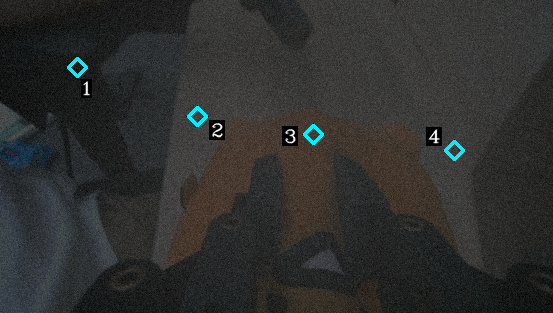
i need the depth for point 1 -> Roughly 27.1 cm
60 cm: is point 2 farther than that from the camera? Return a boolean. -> False
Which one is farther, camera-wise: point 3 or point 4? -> Point 4
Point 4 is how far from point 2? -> Roughly 23.1 cm
